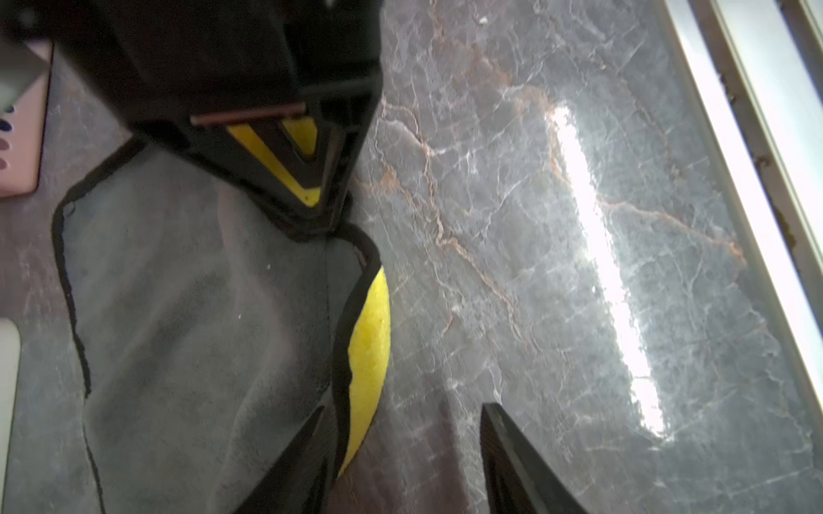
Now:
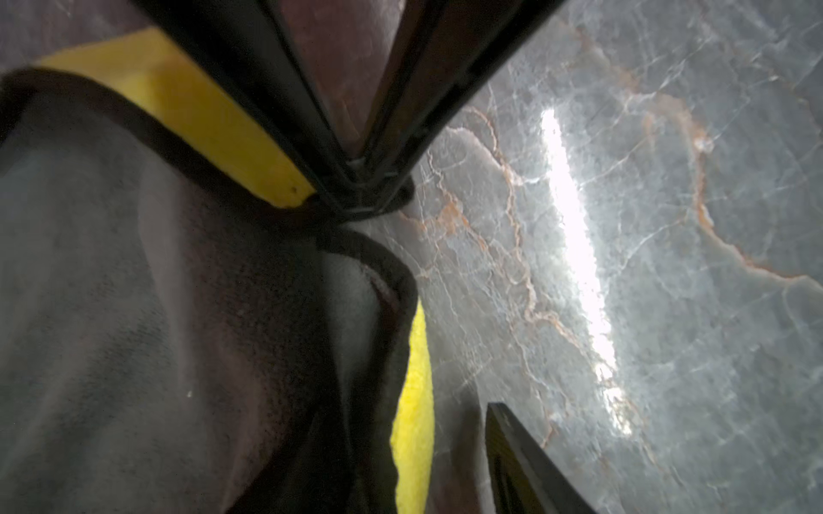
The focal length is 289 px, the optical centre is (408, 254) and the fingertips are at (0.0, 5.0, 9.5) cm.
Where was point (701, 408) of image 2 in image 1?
[553, 297]
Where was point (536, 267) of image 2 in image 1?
[443, 209]
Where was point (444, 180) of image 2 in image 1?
[384, 156]
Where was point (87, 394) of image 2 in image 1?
[176, 311]
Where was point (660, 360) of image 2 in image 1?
[525, 267]
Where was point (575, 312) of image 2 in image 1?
[468, 237]
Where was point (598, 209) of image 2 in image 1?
[484, 167]
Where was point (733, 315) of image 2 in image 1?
[575, 233]
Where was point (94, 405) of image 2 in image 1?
[180, 319]
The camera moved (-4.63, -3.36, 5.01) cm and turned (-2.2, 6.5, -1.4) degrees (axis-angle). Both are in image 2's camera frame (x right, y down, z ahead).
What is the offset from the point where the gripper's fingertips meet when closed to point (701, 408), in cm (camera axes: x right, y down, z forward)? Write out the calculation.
Same point in image 1: (553, 297)
Lens distortion: small
Corrected for the turn = (553, 297) rotated by (2.2, -6.5, 1.4) degrees = (513, 287)
Shift in x = 513 − 701 = -188 px
Pixels from centre = 513 − 408 = 105 px
Depth = (focal length × move right − pixels from centre × move ahead) ÷ shift = (289 × (-4.63) − 105 × 5.01) ÷ (-188) = (-1338.07 − 526.05) ÷ (-188) = -1864.12 ÷ (-188) = 9.9 cm
Right of the camera ≈ 10.0 cm
Down from the camera ≈ 5.0 cm
From the fingertips = (right, down, depth) − fingertips = (10.0, 5.0, 9.9) − (0.0, 5.0, 9.5) = (10.0, 0.0, 0.4) cm
Would the fingertips close on that exact spot? no
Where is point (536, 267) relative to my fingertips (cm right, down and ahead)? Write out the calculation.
Same point in image 1: (443, 209)
Lens distortion: small
Corrected for the turn = (443, 209) rotated by (2.2, -6.5, 1.4) degrees = (411, 198)
Shift in x = 411 − 536 = -125 px
Pixels from centre = 411 − 408 = 3 px
Depth = (focal length × move right − pixels from centre × move ahead) ÷ shift = (289 × (-4.63) − 3 × 5.01) ÷ (-125) = (-1338.07 − 15.03) ÷ (-125) = -1353.1 ÷ (-125) = 10.8 cm
Right of the camera = (x − centre x) × depth ÷ focal length = (536 − 408) × 10.8 ÷ 289 = 4.8 cm
Down from the camera = (y − centre y) × depth ÷ focal length = (267 − 254) × 10.8 ÷ 289 = 0.5 cm
From the fingertips = (right, down, depth) − fingertips = (4.8, 0.5, 10.8) − (0.0, 5.0, 9.5) = (4.8, -4.5, 1.3) cm
Would the fingertips close on that exact spot? no
